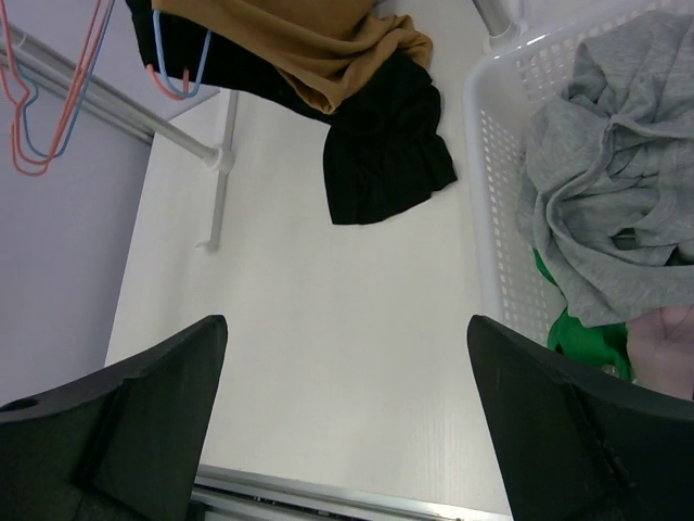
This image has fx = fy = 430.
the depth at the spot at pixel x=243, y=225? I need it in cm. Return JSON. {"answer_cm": 71.4}
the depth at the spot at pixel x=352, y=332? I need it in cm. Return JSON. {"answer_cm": 53.1}
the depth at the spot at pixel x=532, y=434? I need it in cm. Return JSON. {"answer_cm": 9.7}
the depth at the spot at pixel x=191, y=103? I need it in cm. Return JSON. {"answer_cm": 92.6}
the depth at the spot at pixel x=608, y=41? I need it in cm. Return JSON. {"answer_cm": 34.2}
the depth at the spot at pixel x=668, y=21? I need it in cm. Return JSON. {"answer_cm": 32.4}
